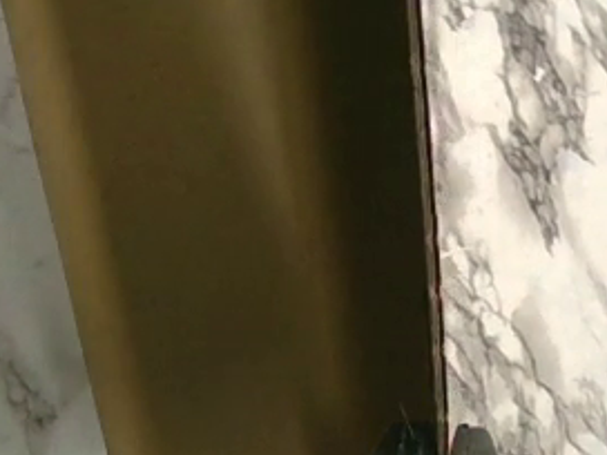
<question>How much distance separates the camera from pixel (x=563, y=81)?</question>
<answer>0.51 metres</answer>
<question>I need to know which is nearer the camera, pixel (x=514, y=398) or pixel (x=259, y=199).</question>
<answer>pixel (x=259, y=199)</answer>
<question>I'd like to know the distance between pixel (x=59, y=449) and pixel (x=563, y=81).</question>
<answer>0.31 metres</answer>
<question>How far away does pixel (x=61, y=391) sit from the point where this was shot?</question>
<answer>0.38 metres</answer>
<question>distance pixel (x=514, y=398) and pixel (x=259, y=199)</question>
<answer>0.32 metres</answer>
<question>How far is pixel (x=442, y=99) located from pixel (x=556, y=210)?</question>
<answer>0.09 metres</answer>
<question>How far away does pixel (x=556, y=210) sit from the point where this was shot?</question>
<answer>0.50 metres</answer>
